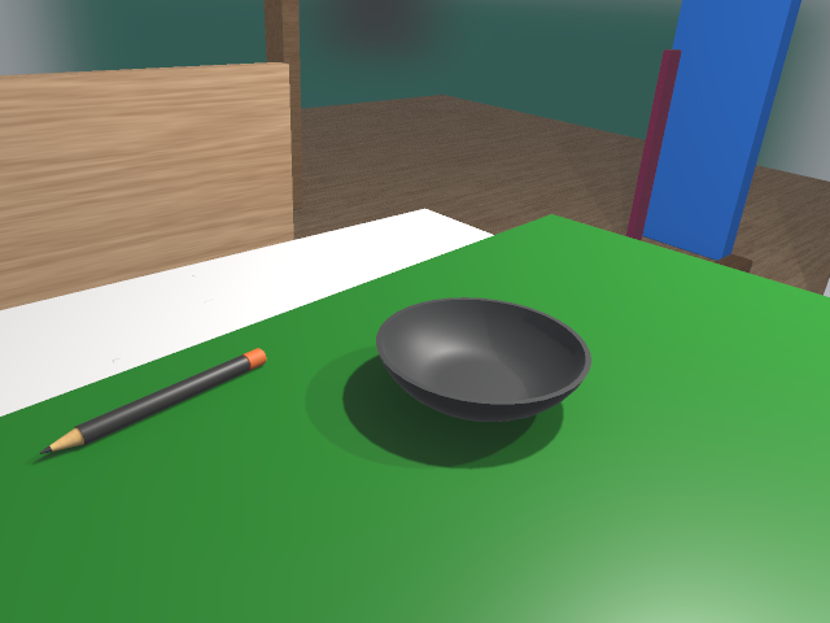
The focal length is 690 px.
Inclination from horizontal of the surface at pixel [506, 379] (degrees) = 0
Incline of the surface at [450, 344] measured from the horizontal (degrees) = 35
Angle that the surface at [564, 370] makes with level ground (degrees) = 50
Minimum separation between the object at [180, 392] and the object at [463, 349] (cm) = 6.8
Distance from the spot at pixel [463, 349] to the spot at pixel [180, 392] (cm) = 16.0
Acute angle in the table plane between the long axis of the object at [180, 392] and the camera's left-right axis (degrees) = 49
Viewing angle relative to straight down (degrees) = 63
